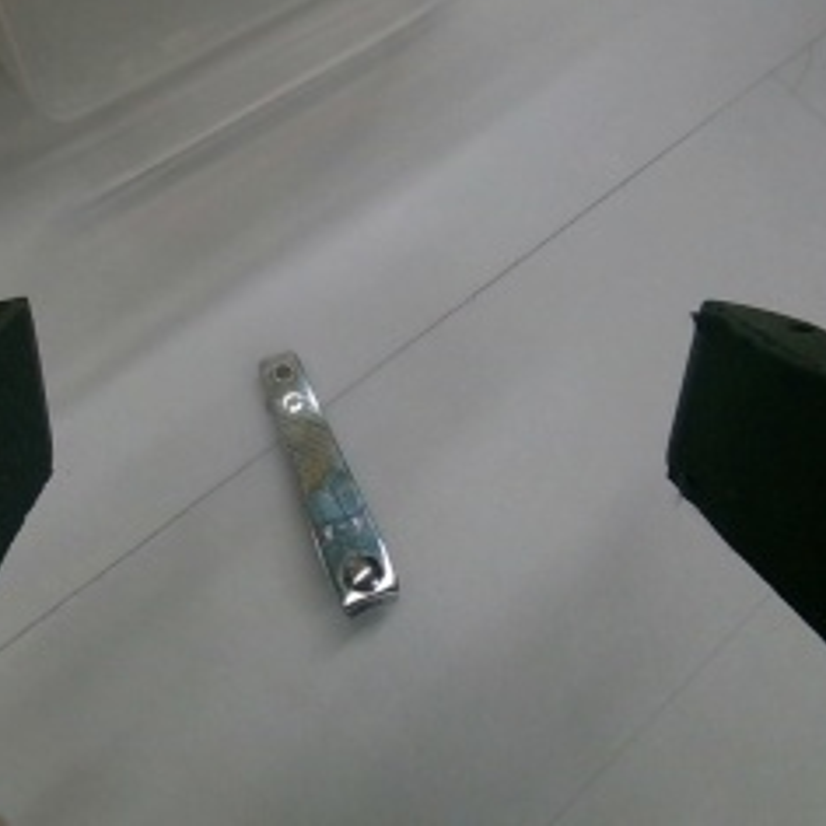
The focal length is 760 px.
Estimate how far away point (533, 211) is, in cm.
19.0
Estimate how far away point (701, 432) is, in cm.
9.3
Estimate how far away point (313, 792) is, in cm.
14.4
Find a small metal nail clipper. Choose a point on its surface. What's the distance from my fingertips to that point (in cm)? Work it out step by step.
Where the fingertips would meet: pixel (345, 373), depth ≈ 10.8 cm
Small metal nail clipper: pixel (323, 488), depth ≈ 15.9 cm
Ahead = object depth - fingertip depth = 15.9 - 10.8 = 5.1 cm
Right of the fingertips ≈ -0.2 cm
Down from the fingertips ≈ 2.2 cm
Distance = sqrt(ahead^2 + right^2 + down^2) = sqrt(5.1^2 + (-0.2)^2 + 2.2^2) = 5.6 cm
